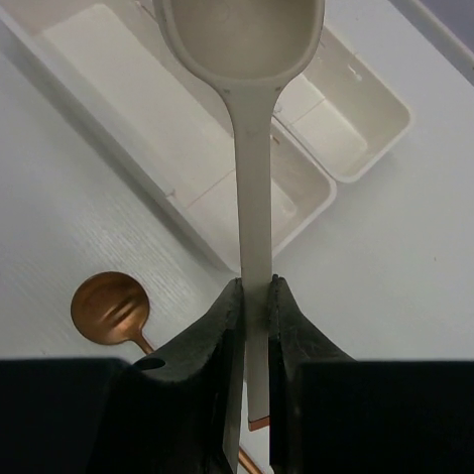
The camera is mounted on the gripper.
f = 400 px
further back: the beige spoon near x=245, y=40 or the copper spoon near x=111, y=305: the copper spoon
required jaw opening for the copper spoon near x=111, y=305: 4.9 cm
